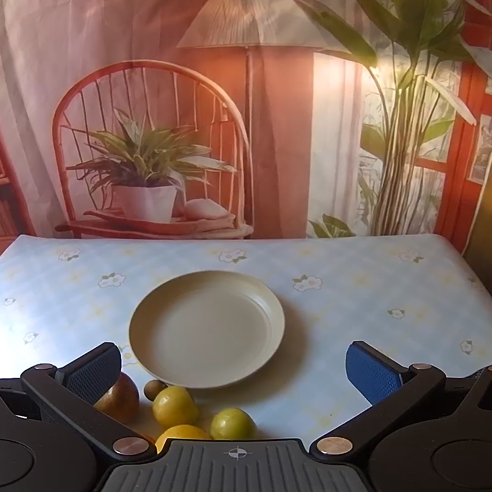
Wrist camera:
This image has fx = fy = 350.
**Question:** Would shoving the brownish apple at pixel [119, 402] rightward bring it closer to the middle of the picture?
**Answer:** Yes

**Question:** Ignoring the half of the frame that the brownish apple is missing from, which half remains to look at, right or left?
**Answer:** Left

